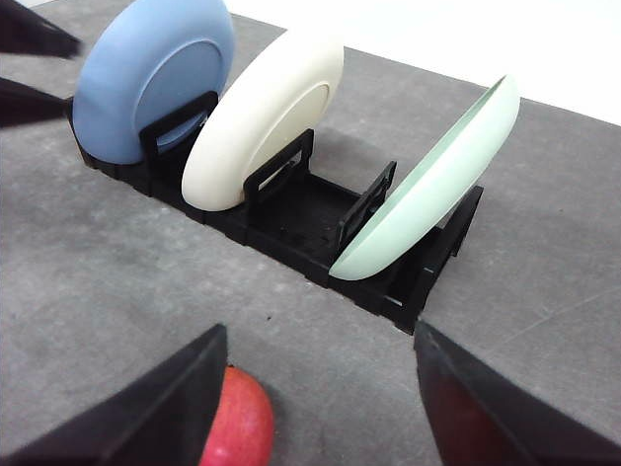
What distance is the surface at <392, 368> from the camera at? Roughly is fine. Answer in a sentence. I'd estimate 0.34 m.
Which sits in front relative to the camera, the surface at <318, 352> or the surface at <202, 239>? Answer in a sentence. It looks like the surface at <318, 352> is nearer.
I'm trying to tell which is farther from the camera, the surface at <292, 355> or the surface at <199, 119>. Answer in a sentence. That would be the surface at <199, 119>.
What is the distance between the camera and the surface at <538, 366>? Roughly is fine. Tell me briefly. Looks like 0.35 m.
